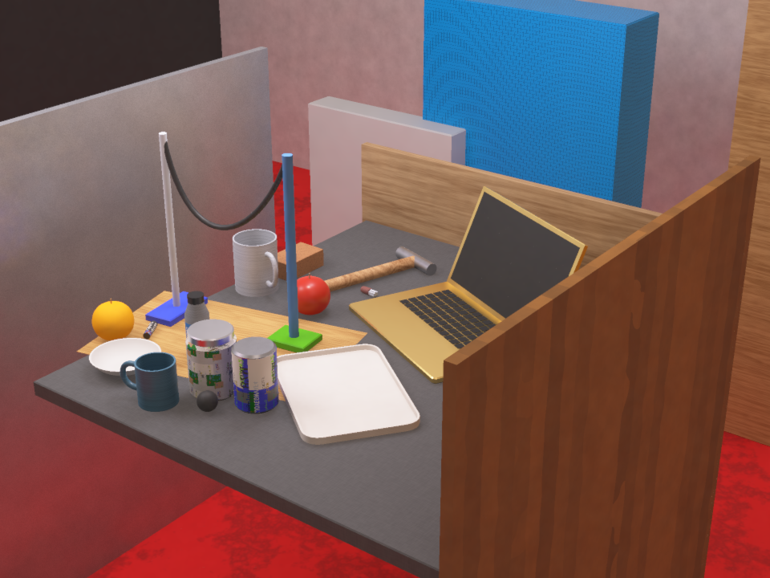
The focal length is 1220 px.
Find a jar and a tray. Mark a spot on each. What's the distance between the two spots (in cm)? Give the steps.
Jar: at (210, 357), depth ~ 202.2 cm
Tray: at (344, 394), depth ~ 207.9 cm
Difference across the image ~ 22.9 cm
Depth difference = 207.9 - 202.2 = 5.7 cm
Total distance = sqrt(difference across the image**2 + depth difference**2) = sqrt(22.9**2 + 5.7**2) = 23.6 cm
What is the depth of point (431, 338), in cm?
224.7
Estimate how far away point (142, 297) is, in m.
2.718
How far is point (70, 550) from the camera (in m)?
2.741
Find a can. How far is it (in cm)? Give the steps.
Pixel: (255, 375)
Edge pixels: (253, 336), (257, 412)
Size in the image = sqrt((257 - 253)**2 + (412 - 336)**2) = 76 px
Real size ~ 12.6 cm
Depth = focal length * real size / size in the image = 1220 * 12.6 / 76 = 202.3 cm
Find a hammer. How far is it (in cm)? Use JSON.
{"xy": [384, 270], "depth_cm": 250.7}
